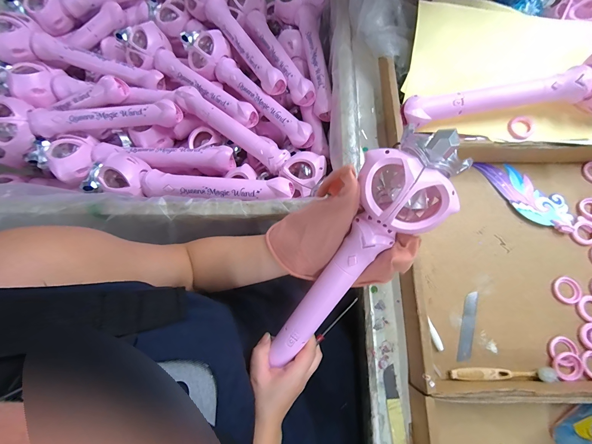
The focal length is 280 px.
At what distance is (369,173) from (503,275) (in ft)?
1.008

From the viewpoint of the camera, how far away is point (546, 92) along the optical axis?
1.358 feet

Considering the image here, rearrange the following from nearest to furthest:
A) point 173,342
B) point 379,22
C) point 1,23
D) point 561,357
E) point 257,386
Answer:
point 173,342, point 257,386, point 561,357, point 379,22, point 1,23

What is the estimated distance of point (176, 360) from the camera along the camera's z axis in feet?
0.777

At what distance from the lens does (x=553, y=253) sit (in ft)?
1.405

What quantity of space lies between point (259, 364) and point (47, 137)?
22.49 inches

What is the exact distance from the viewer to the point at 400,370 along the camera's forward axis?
0.392 m

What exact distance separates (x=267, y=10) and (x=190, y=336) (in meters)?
0.746

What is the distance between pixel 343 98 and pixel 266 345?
414 mm

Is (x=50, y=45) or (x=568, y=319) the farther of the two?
(x=50, y=45)

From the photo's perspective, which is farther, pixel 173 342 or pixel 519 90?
pixel 519 90

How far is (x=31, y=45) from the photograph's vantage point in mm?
555

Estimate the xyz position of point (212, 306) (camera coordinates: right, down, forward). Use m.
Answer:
(-0.094, 0.095, 0.314)

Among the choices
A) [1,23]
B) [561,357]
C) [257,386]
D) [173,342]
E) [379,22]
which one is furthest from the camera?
[1,23]

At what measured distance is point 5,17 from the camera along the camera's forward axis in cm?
52.5

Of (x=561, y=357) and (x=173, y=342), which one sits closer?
(x=173, y=342)

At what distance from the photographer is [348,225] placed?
30.8 cm

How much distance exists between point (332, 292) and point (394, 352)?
0.157m

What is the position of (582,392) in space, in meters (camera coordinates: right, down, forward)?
(0.346, 0.206, 0.336)

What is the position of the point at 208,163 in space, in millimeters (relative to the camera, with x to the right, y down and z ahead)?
(-167, -111, 530)

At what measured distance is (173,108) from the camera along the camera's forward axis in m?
0.515

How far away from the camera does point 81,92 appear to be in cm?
54.3

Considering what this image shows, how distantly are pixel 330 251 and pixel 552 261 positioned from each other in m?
0.364
